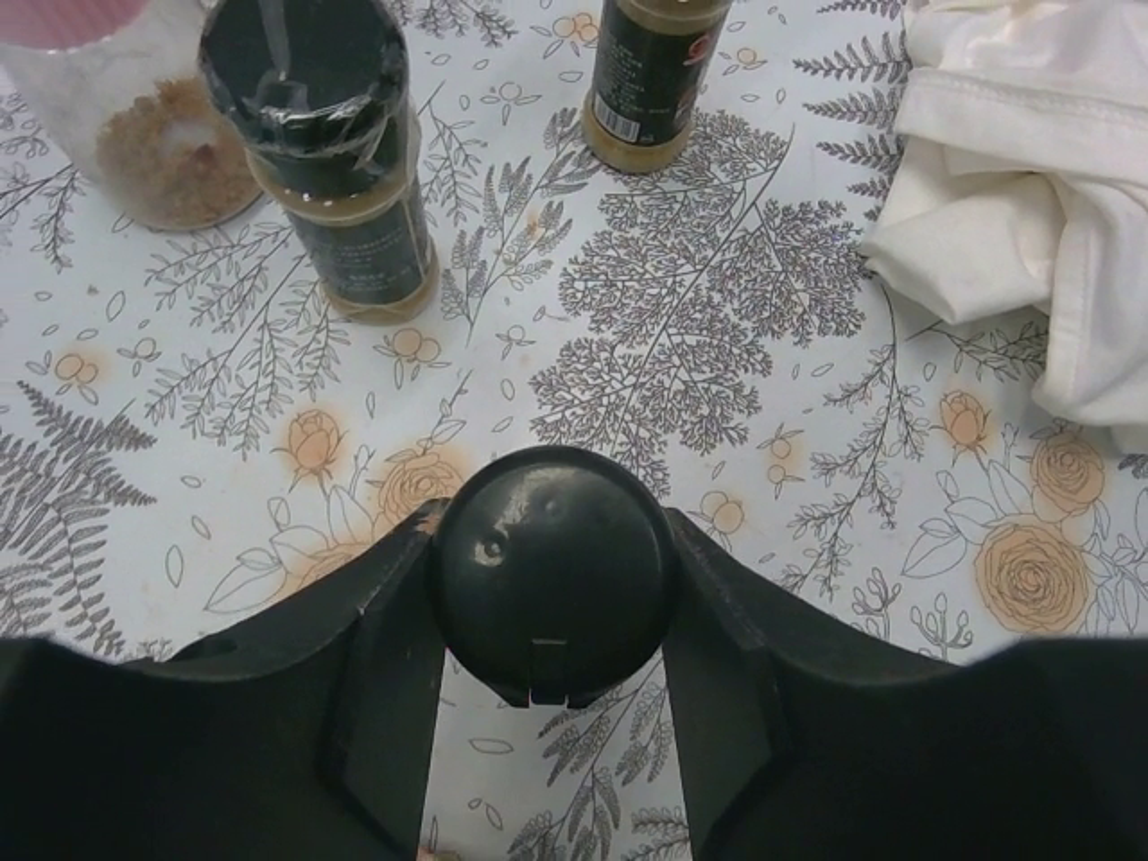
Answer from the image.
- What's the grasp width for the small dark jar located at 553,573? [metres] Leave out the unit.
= 0.04
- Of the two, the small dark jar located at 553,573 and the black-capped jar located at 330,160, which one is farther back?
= black-capped jar
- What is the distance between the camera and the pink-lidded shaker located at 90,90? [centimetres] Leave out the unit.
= 18
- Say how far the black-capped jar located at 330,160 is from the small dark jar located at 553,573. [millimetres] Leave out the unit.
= 97
